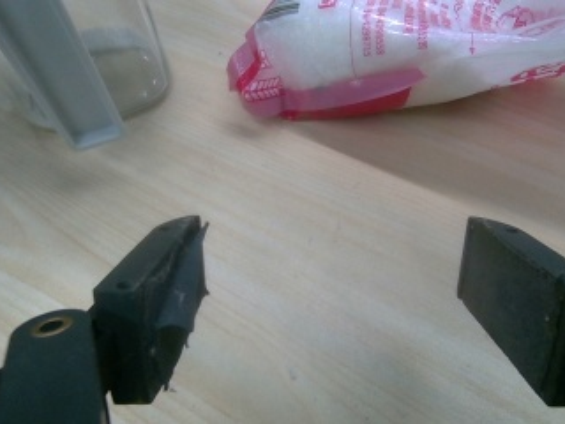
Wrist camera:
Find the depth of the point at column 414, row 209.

Looking through the camera, the point at column 414, row 209 is about 15.8 centimeters away.

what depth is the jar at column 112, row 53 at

The jar at column 112, row 53 sits 21.7 centimeters from the camera.

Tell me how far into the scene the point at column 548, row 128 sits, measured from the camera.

The point at column 548, row 128 is at a depth of 17.9 centimeters.

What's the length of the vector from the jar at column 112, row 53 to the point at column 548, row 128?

The distance of the jar at column 112, row 53 from the point at column 548, row 128 is about 23.1 centimeters.

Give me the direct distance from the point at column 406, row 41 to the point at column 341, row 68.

The vector from the point at column 406, row 41 to the point at column 341, row 68 has a length of 2.7 centimeters.

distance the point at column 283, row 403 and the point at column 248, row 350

Taking depth into account, the point at column 283, row 403 and the point at column 248, row 350 are 2.0 centimeters apart.

